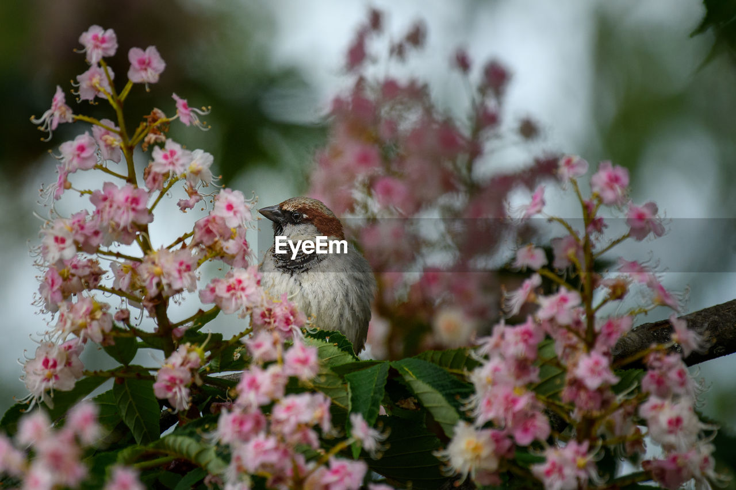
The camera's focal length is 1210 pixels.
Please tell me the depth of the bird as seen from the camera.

63.3 cm.

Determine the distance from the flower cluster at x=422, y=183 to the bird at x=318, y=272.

9.3 cm.

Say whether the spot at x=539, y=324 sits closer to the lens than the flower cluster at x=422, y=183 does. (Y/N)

Y.

